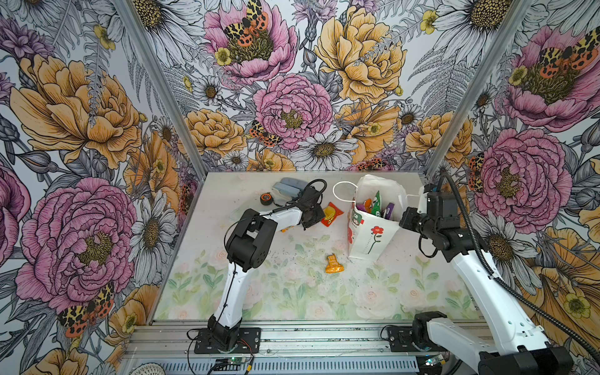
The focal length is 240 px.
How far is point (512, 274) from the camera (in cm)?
78.6
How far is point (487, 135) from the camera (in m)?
0.89
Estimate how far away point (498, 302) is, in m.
0.43
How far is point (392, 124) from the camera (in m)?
1.06
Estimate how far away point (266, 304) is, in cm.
82.5
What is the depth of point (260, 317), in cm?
79.8
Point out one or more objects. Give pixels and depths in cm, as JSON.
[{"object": "small orange snack packet", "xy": [332, 266], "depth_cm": 90.0}, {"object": "aluminium rail frame", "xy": [360, 340], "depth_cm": 77.3}]
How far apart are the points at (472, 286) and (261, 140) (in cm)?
94.2
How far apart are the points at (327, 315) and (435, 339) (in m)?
0.33
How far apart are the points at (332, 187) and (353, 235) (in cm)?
18.8
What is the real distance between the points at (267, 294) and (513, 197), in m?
0.89
